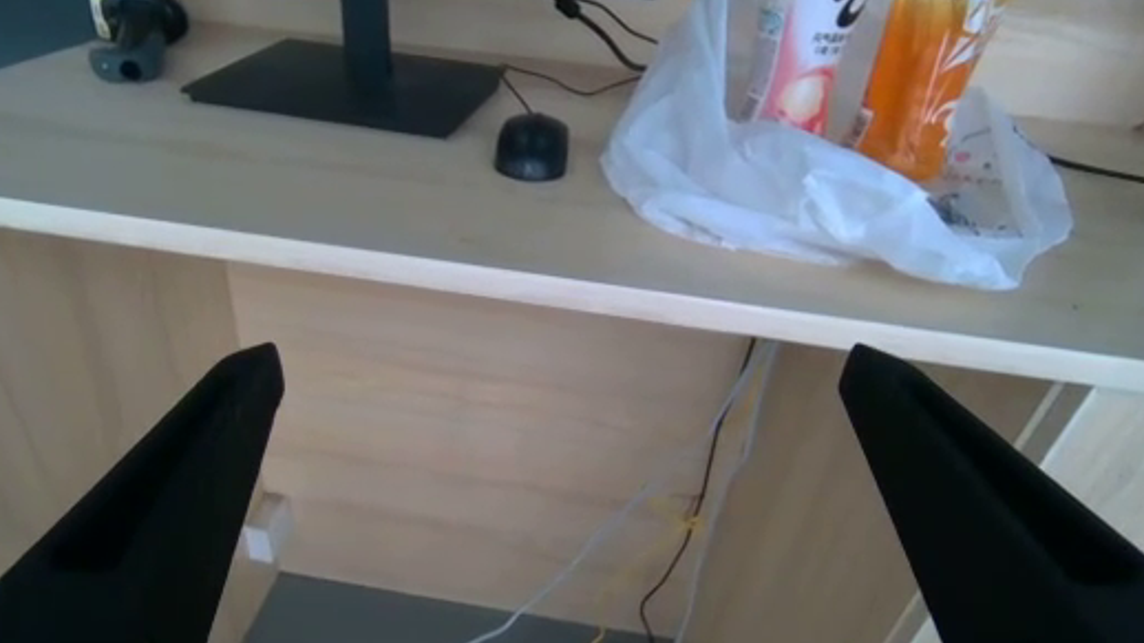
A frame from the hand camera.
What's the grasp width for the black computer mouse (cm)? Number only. 5.1
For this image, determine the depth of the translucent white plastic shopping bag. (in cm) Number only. 42.7
